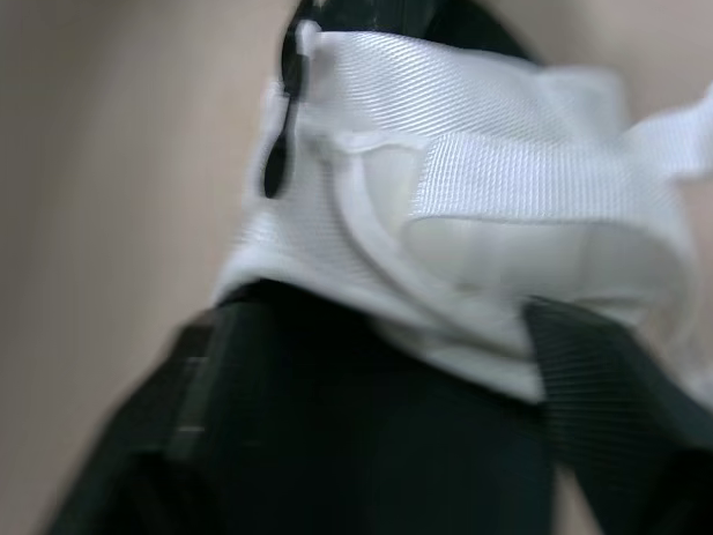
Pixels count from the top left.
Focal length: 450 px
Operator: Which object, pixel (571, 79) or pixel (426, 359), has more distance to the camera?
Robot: That's pixel (571, 79).
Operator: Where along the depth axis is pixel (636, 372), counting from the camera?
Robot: 67 mm from the camera.
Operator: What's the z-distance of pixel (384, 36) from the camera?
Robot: The depth is 122 mm.
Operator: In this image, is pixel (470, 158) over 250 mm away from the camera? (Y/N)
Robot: N
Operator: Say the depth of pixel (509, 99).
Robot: 124 mm, roughly.
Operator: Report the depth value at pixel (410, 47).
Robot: 120 mm or so.
